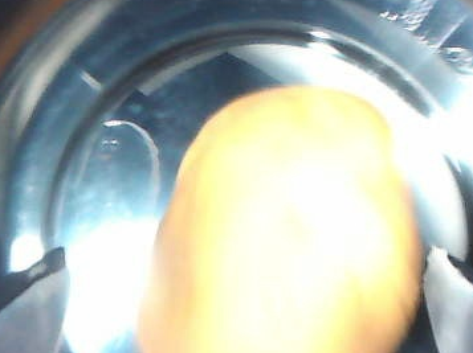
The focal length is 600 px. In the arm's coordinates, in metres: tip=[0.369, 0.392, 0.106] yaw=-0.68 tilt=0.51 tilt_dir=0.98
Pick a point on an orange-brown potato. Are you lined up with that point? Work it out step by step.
Orange-brown potato: pixel (281, 298)
Spot straight below the gripper: (248, 262)
Gap right in the image ≈ 0.007 m
Gap up in the image ≈ -0.006 m
Image right, in the arm's axes = (cos(yaw), sin(yaw)) = (cos(-0.68), sin(-0.68)) = (0.778, -0.629)
Image up, in the arm's axes = (-sin(yaw), cos(yaw)) = (0.629, 0.778)
Move = gap right × image right + gap up × image up = 0.007 × (0.778, -0.629) + (-0.006) × (0.629, 0.778) = (0.002, -0.009) m
New position = tip + move = (0.369, 0.392) + (0.002, -0.009) = (0.371, 0.383) m
Length of the move = √(0.002² + (-0.009)²) = 0.009 m
Lined up (within 0.02 m)? 0.009 < 0.02, so yes
